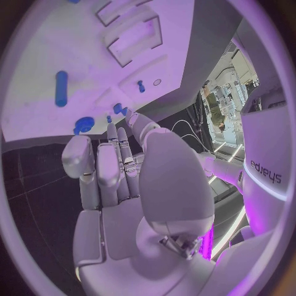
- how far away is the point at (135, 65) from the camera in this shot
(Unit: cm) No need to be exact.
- approx. 12 centimeters
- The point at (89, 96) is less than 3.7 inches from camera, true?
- nope
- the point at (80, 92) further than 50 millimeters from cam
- yep
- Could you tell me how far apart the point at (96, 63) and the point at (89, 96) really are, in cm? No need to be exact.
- approx. 7 centimeters
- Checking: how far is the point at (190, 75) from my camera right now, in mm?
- approx. 210 millimeters
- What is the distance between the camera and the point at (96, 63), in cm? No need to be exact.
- approx. 9 centimeters
